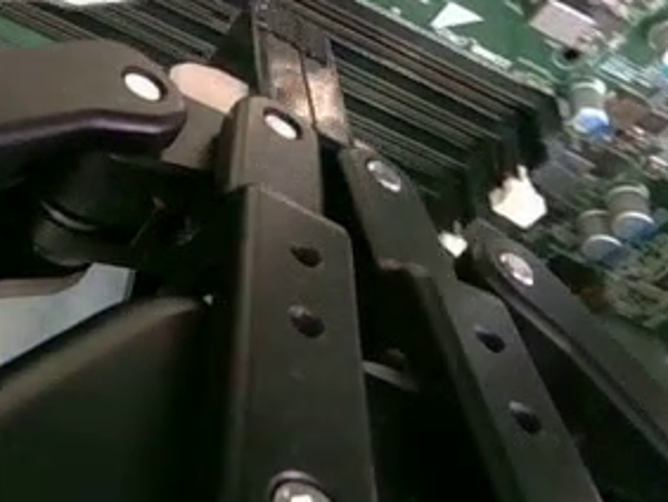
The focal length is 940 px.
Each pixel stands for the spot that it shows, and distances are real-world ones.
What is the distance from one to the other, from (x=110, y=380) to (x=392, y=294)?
0.04 m

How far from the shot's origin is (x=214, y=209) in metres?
0.10

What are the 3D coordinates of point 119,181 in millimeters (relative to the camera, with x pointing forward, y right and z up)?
(107, -25, 8)

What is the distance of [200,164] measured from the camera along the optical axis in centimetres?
11.3

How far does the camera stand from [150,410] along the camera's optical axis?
0.08 m

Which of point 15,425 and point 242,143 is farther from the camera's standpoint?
point 242,143

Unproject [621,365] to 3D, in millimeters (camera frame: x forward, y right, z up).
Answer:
(118, 33, -13)

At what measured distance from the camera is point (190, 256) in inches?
4.03

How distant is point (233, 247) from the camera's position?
0.09m

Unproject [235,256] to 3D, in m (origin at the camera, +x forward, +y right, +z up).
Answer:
(0.090, -0.009, -0.001)

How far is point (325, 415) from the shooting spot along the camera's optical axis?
0.253ft

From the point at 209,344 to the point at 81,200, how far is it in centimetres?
3.3

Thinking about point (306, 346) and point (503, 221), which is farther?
point (503, 221)

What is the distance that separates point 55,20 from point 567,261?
12.7 cm

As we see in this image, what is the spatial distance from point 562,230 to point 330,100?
0.308 ft

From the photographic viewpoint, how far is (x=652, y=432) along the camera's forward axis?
0.11 m

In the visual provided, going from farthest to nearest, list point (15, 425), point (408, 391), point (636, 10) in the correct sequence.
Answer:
point (636, 10)
point (408, 391)
point (15, 425)

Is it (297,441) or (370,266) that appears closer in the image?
(297,441)

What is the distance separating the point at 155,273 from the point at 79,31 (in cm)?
8.8

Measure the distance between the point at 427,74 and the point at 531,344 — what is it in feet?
0.26

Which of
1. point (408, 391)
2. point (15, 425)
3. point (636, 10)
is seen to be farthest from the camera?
point (636, 10)

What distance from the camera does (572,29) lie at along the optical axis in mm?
168

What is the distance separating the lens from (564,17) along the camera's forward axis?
0.544 ft
